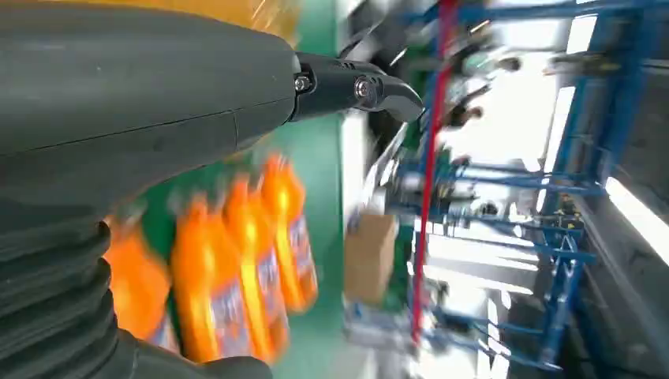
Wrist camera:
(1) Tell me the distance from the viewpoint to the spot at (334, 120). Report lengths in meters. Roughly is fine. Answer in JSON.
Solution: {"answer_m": 0.78}
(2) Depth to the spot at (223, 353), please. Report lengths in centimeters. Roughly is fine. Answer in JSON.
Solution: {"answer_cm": 40}
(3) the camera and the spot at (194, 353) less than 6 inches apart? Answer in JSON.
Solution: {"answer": false}
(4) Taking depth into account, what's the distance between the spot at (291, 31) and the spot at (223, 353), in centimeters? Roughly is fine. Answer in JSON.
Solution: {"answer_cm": 50}
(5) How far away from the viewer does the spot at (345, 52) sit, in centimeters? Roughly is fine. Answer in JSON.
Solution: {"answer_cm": 81}
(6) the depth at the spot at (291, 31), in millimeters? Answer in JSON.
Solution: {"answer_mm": 578}
